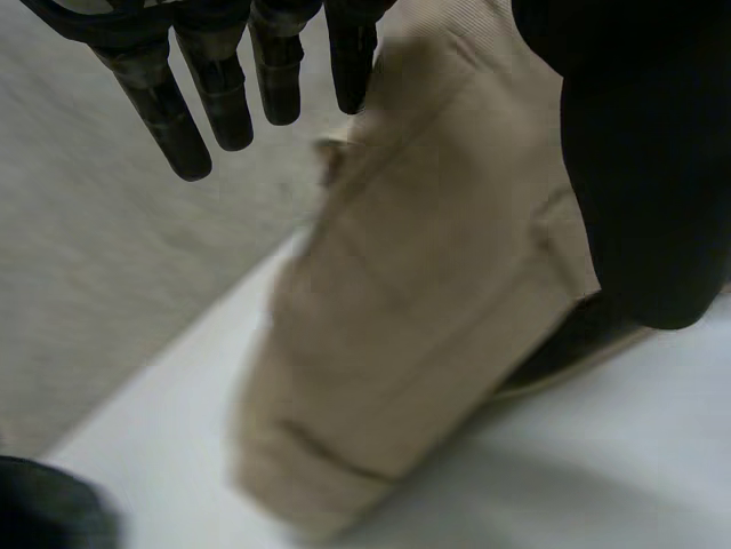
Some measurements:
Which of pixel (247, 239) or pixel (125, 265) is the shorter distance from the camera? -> pixel (125, 265)
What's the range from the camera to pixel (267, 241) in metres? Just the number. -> 0.736
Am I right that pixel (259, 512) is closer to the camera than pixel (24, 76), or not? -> yes
